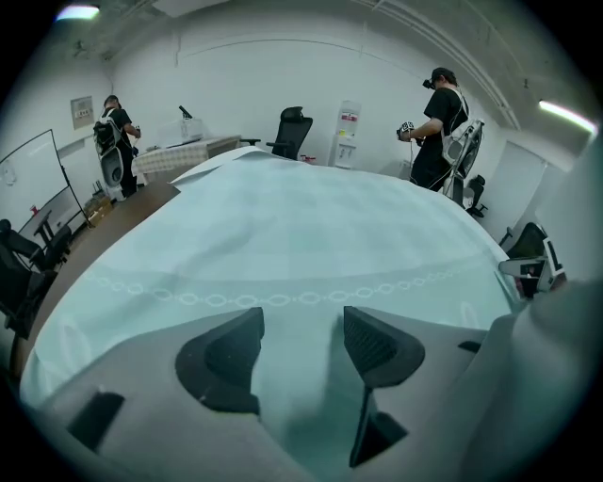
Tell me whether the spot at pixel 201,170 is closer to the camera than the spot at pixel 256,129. yes
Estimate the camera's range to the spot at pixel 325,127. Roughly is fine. roughly 165cm
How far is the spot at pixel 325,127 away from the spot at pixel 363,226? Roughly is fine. roughly 210cm
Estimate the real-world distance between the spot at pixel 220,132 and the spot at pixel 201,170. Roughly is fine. roughly 211cm
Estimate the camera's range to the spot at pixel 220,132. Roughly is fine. roughly 159cm
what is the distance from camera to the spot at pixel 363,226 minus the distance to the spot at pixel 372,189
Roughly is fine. roughly -12cm
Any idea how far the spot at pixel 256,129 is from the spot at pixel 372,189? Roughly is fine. roughly 206cm
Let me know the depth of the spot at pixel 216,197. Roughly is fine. roughly 22cm
